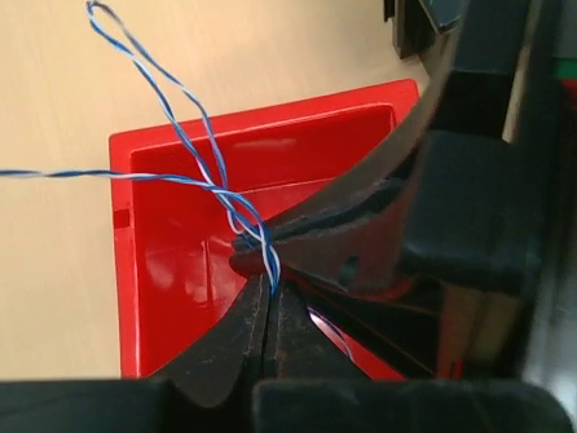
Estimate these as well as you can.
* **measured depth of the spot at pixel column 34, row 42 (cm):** 31.3
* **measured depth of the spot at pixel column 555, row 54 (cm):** 7.0
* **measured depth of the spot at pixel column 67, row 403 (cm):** 3.3
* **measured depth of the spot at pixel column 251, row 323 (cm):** 10.4
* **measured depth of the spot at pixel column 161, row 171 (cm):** 20.9
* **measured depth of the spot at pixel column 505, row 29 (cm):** 7.7
